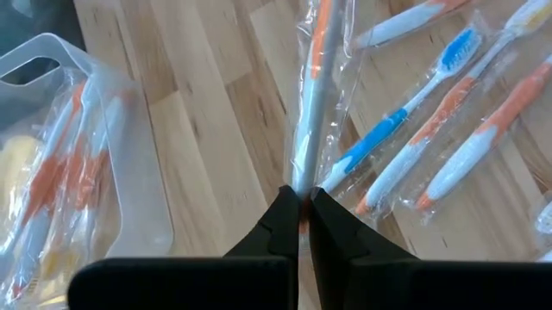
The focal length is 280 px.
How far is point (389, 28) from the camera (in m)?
0.207
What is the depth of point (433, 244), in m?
0.190
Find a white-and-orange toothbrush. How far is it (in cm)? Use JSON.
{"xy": [531, 15], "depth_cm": 18.3}
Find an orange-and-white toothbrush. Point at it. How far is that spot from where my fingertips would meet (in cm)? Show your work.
Where the fingertips would meet: pixel (304, 206), depth ≈ 11.0 cm
Orange-and-white toothbrush: pixel (479, 143), depth ≈ 18.5 cm
Forward = object depth − fingertip depth = 18.5 − 11.0 = 7.5 cm
Right of the fingertips ≈ 12.5 cm
Down from the fingertips ≈ -2.9 cm
Total distance = √(forward² + right² + down²) = √(7.5² + 12.5² + (-2.9)²) = 14.9 cm
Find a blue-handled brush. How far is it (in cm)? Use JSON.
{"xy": [459, 52], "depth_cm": 19.1}
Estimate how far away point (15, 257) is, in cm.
20.9
